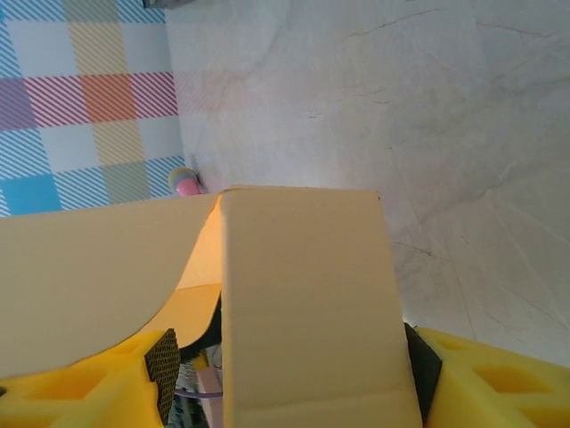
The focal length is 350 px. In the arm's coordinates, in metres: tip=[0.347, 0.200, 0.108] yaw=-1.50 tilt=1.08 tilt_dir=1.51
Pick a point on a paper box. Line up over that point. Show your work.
Paper box: pixel (303, 294)
Where the gripper would land: (513, 259)
Error right in the image ≈ 0.008 m, ignoring height (the point only appears left of the landing spot because of the viewpoint)
Error up in the image ≈ 0.020 m, ignoring height (the point only appears below the landing spot because of the viewpoint)
Image right, in the arm's axes = (cos(yaw), sin(yaw)) = (cos(-1.50), sin(-1.50)) = (0.071, -0.997)
Image up, in the arm's axes = (-sin(yaw), cos(yaw)) = (0.997, 0.071)
Move = error right × image right + error up × image up = 0.008 × (0.071, -0.997) + 0.020 × (0.997, 0.071) = (0.021, -0.007) m
Target = tip + move = (0.347, 0.200) + (0.021, -0.007) = (0.368, 0.193) m
Length of the move = √(0.021² + (-0.007)²) = 0.022 m
Already lined up (within 0.02 m)? 0.022 ≥ 0.02, so no
